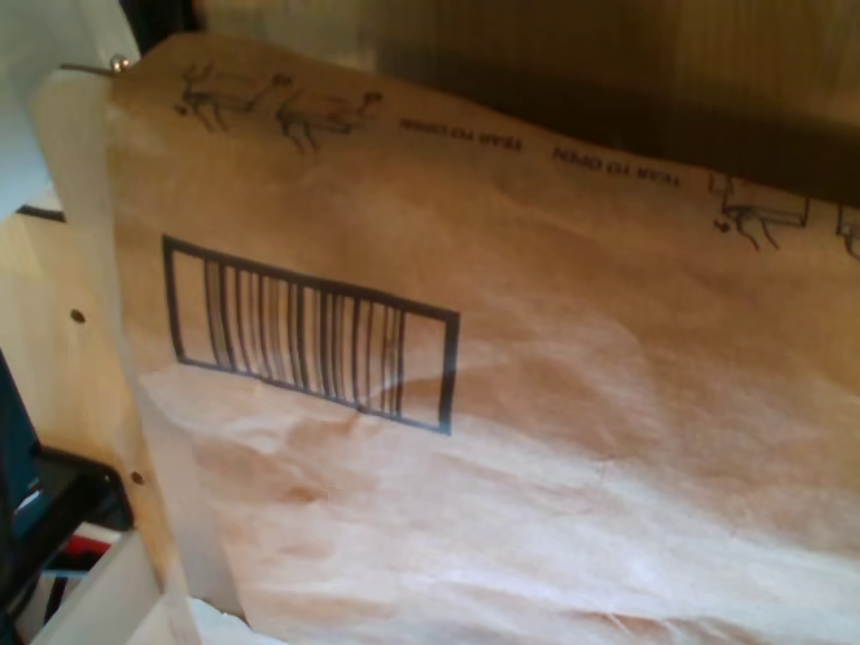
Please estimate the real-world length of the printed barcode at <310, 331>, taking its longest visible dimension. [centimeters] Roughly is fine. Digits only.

7

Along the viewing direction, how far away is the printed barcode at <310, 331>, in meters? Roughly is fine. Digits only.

0.22

